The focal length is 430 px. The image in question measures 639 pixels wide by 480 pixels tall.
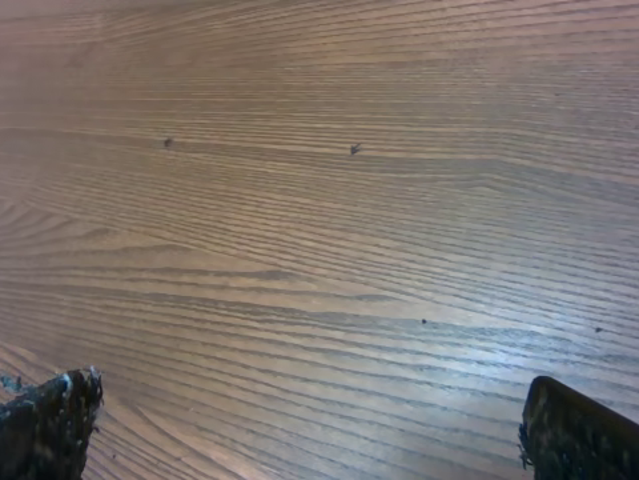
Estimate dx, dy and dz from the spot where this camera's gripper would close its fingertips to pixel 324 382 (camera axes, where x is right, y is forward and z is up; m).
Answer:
(0.004, 0.170, -0.052)

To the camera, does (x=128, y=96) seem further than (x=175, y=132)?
Yes

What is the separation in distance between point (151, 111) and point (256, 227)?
0.188 meters

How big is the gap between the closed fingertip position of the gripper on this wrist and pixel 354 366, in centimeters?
17.3

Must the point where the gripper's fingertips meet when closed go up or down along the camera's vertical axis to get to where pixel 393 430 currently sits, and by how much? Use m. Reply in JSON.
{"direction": "down", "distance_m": 0.072}

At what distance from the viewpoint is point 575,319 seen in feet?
0.751

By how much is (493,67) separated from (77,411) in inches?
12.34

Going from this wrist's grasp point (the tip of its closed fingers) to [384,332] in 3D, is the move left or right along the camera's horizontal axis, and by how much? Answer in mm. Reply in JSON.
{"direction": "right", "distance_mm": 40}

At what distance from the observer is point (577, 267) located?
23.8 centimetres

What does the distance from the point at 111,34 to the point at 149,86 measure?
0.405 ft

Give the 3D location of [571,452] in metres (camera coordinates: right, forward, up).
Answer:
(0.046, 0.079, -0.039)

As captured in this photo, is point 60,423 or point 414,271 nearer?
point 60,423

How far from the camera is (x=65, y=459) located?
81mm

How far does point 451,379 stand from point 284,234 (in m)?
0.147

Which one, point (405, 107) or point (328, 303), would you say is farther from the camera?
point (405, 107)

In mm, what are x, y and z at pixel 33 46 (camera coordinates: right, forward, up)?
(-370, 550, 251)

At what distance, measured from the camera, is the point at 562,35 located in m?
0.289

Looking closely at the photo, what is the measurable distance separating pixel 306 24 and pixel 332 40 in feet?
0.119

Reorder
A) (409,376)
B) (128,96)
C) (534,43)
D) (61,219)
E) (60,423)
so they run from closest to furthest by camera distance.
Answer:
(60,423) < (409,376) < (534,43) < (61,219) < (128,96)

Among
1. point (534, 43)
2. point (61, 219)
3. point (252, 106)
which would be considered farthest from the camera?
point (61, 219)

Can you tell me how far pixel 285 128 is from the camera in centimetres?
34.7

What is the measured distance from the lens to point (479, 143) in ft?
0.930

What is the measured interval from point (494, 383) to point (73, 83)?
51.7 cm

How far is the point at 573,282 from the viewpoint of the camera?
236 millimetres

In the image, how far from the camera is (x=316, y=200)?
313mm

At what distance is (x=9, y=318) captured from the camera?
15.17 inches

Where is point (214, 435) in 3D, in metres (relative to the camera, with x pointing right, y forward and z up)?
(-0.067, 0.278, -0.126)
